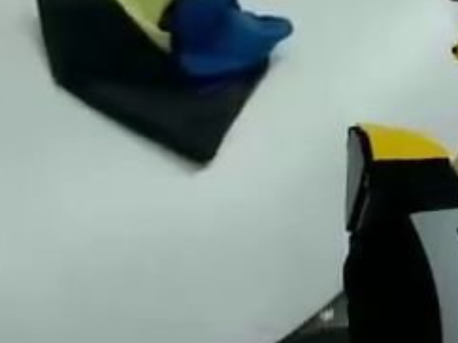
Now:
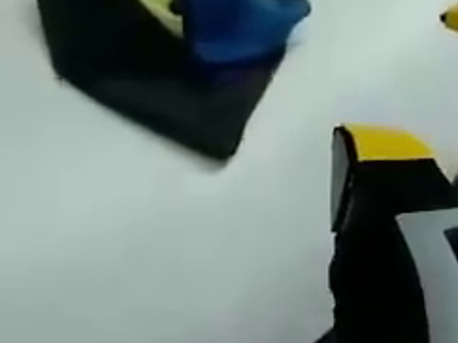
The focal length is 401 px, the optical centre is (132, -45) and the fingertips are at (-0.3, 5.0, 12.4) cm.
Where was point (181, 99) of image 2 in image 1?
[168, 108]
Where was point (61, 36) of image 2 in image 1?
[60, 49]
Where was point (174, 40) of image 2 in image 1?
[162, 54]
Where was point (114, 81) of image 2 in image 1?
[108, 91]
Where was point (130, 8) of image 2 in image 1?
[124, 25]
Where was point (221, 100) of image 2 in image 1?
[205, 109]
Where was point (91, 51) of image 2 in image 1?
[88, 63]
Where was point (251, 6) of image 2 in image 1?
[235, 26]
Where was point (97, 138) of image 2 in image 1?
[89, 144]
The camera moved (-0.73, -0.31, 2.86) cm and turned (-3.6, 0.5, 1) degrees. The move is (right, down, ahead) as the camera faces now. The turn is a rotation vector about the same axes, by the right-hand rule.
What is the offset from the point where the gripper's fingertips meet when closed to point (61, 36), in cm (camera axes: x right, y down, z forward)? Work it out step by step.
In image 1: (60, 49)
Lens distortion: too large to triangulate
Estimated depth ≈ 27.7 cm
Right of the camera = (x - centre x) × depth / focal length = (61 - 132) × 27.7 / 401 = -4.9 cm
Down from the camera = (y - centre y) × depth / focal length = (36 - (-45)) × 27.7 / 401 = 5.6 cm
From the fingertips = (right, down, depth) - fingertips = (-4.9, 5.6, 27.7) - (-0.3, 5.0, 12.4) = (-4.6, 0.6, 15.3) cm
Would closing now pinch that exact spot? no
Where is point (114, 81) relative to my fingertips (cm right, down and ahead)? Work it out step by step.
In image 1: (108, 91)
Lens distortion: small
With the camera's turn undone = (108, 91) rotated by (3.6, -0.5, -1) degrees = (107, 64)
Parallax in y = 64 - 81 = -17 px
Pixels from centre = 64 - (-45) = 109 px
Depth = (focal length × move down - pixels from centre × move ahead) / parallax = (401 × (-0.31) - 109 × 2.86) / (-17) = (-124.31 - 311.74) / (-17) = -436.05 / (-17) = 25.7 cm
Right of the camera ≈ -1.2 cm
Down from the camera ≈ 8.4 cm
From the fingertips = (right, down, depth) - fingertips = (-1.2, 8.4, 25.7) - (-0.3, 5.0, 12.4) = (-0.9, 3.4, 13.3) cm
Would closing now pinch that exact spot? no
